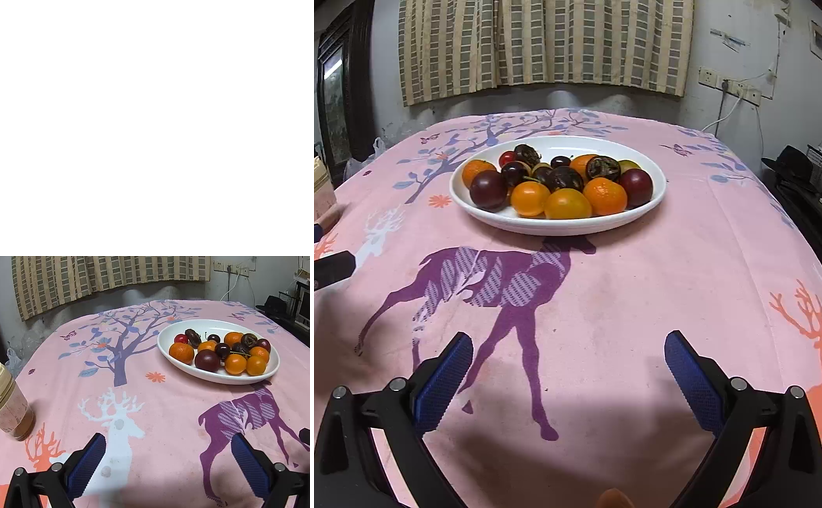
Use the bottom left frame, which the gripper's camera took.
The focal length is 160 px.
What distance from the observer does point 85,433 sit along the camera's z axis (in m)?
0.187

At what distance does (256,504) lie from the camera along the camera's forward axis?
0.094 m

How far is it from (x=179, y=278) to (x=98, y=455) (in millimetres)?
999

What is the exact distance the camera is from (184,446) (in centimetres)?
16.5

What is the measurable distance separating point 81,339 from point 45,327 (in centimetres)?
90.7

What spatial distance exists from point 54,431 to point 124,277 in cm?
96.9

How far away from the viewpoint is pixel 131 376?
26.5cm

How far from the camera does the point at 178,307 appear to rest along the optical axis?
57.5 cm

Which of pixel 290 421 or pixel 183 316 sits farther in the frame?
pixel 183 316

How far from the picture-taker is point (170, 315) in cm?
48.6

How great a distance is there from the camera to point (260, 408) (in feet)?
0.616

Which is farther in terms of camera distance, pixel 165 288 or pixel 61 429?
pixel 165 288

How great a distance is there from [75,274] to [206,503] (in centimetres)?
107.4

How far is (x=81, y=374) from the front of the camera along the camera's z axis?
0.937 feet

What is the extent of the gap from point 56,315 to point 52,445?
113.8 cm

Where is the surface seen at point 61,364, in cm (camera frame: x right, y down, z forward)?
(-22.9, -4.5, 32.7)

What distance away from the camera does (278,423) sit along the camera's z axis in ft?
0.533

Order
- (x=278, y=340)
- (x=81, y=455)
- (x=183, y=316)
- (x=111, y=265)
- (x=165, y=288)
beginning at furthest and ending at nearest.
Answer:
1. (x=165, y=288)
2. (x=111, y=265)
3. (x=183, y=316)
4. (x=278, y=340)
5. (x=81, y=455)

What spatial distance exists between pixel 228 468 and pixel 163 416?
106 mm

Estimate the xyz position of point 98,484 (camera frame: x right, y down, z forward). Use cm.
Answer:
(-6.5, 11.0, 13.4)

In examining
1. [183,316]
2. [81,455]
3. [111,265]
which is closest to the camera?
[81,455]

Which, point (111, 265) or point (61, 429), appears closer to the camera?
point (61, 429)

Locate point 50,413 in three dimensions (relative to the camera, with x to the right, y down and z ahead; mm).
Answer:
(-181, 49, 217)
